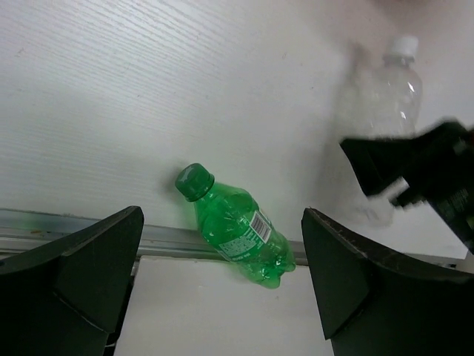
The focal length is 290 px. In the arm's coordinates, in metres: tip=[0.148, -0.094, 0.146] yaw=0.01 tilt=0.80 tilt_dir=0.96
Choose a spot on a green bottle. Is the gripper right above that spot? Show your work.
Green bottle: pixel (234, 225)
Spot straight below the gripper: (147, 165)
Gap right in the image ≈ 0.057 m
Gap up in the image ≈ -0.051 m
Image right, in the arm's axes = (cos(yaw), sin(yaw)) = (cos(0.01), sin(0.01)) = (1.000, 0.010)
Image up, in the arm's axes = (-sin(yaw), cos(yaw)) = (-0.010, 1.000)
Move = gap right × image right + gap up × image up = 0.057 × (1.000, 0.010) + (-0.051) × (-0.010, 1.000) = (0.058, -0.050) m
Target = tip + move = (0.148, -0.094) + (0.058, -0.050) = (0.206, -0.144) m
Length of the move = √(0.058² + (-0.050)²) = 0.077 m
Lined up (within 0.02 m)? 0.077 ≥ 0.02, so no
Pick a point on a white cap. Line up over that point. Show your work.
White cap: pixel (404, 46)
Spot straight below the gripper: (147, 165)
Gap right in the image ≈ 0.322 m
Gap up in the image ≈ 0.125 m
Image right, in the arm's axes = (cos(yaw), sin(yaw)) = (cos(0.01), sin(0.01)) = (1.000, 0.010)
Image up, in the arm's axes = (-sin(yaw), cos(yaw)) = (-0.010, 1.000)
Move = gap right × image right + gap up × image up = 0.322 × (1.000, 0.010) + 0.125 × (-0.010, 1.000) = (0.321, 0.128) m
Target = tip + move = (0.148, -0.094) + (0.321, 0.128) = (0.469, 0.034) m
Length of the move = √(0.321² + 0.128²) = 0.346 m
Lined up already (within 0.02 m)? 0.346 ≥ 0.02, so no
